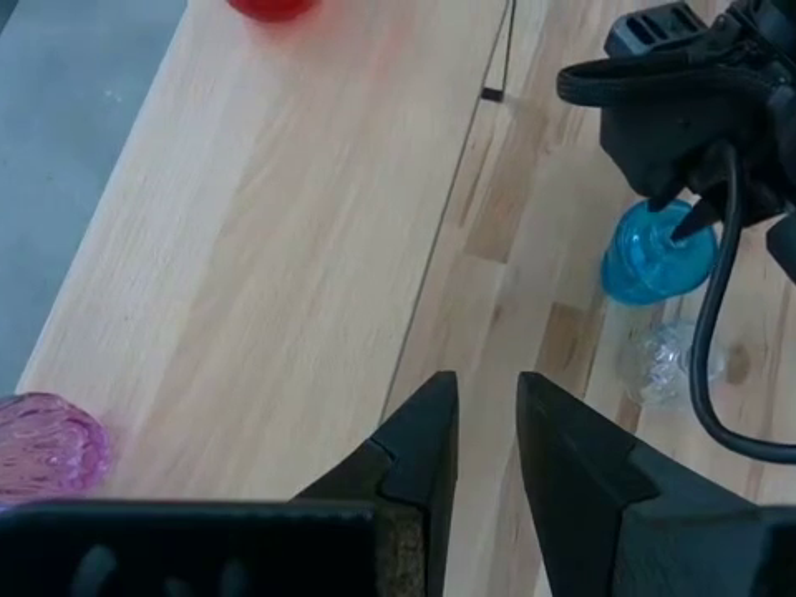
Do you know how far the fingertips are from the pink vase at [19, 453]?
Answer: 9.2 in
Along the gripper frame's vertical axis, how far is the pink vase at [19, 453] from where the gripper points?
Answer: down 3.3 in
